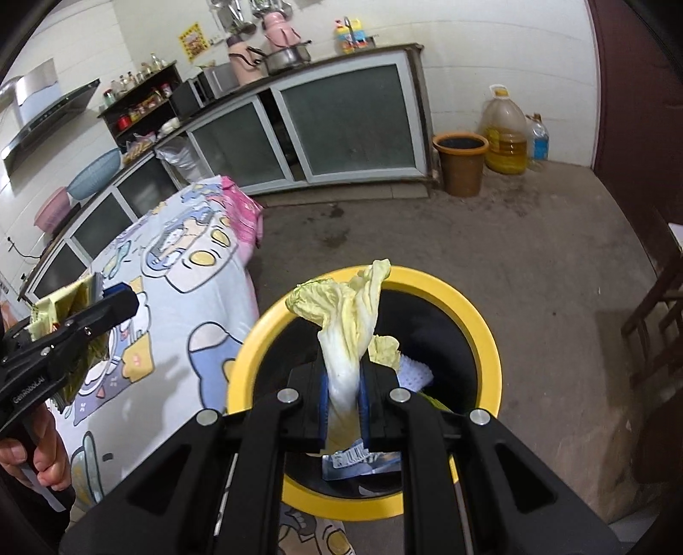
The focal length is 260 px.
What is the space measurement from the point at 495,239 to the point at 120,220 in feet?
7.030

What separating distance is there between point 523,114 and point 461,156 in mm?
690

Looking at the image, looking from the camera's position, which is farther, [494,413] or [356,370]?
[494,413]

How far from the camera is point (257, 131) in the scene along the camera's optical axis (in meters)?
1.170

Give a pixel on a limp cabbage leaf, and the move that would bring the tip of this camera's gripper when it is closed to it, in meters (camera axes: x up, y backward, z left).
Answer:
[342,316], offset (0.021, 0.025, 0.001)

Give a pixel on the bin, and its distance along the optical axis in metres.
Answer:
[476, 319], 0.228 metres

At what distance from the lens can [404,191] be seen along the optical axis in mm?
1219

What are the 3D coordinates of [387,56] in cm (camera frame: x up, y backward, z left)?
(83.0, -71.5, -17.1)

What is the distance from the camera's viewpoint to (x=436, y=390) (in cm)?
32.5

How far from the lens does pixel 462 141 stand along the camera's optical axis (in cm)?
109.3

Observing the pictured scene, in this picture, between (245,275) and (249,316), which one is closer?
(249,316)

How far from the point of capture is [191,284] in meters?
0.338

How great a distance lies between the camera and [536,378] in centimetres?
54.7

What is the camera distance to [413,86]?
2.565ft

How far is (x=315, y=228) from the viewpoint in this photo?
1.274 metres

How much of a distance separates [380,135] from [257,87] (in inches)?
24.84

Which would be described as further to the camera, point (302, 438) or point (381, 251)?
point (381, 251)

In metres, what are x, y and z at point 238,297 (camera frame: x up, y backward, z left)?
(-0.032, -0.398, 0.165)

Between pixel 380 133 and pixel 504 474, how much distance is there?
1.191 metres
